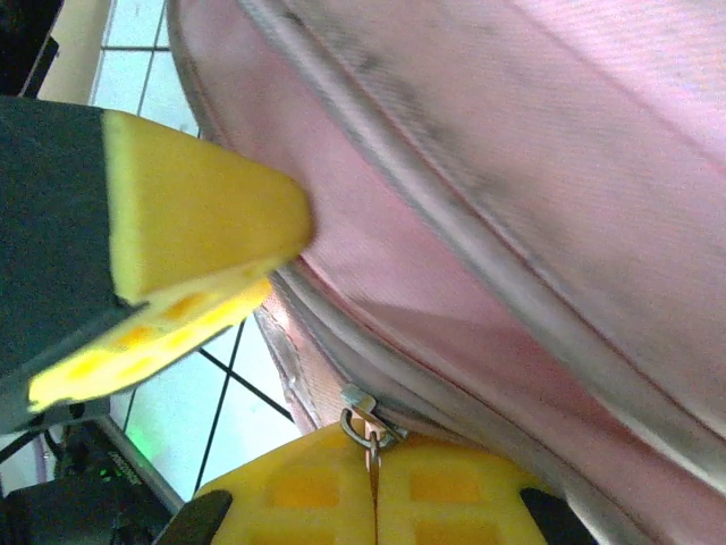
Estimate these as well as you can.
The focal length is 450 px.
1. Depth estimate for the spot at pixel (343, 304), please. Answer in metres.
0.093
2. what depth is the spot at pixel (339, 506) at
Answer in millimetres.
60
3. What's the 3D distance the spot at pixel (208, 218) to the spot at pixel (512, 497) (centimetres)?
6.7
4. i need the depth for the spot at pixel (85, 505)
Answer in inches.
11.9
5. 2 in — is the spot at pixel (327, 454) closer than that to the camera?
no
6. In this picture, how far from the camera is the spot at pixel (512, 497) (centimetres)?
6.0
